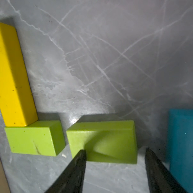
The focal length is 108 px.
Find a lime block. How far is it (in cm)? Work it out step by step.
Location: (32, 138)
Edge pixels: (7, 138), (64, 138)
Apparent size = 64 - 7 = 57 px
True size ≈ 6.4 cm
Depth = focal length × true size / apparent size = 108 × 6.4 / 57 = 12.1 cm
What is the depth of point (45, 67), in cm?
10.6
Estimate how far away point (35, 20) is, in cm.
9.9
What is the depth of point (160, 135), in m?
0.093
